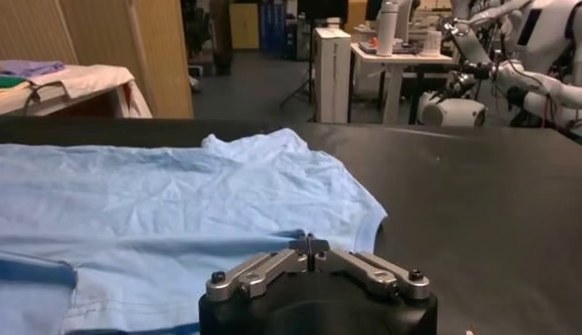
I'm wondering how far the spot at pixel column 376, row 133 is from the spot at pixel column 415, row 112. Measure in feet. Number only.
6.3
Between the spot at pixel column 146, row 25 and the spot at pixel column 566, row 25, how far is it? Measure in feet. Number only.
7.7
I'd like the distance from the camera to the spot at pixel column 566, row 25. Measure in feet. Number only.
4.5
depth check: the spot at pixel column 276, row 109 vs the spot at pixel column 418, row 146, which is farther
spot at pixel column 276, row 109
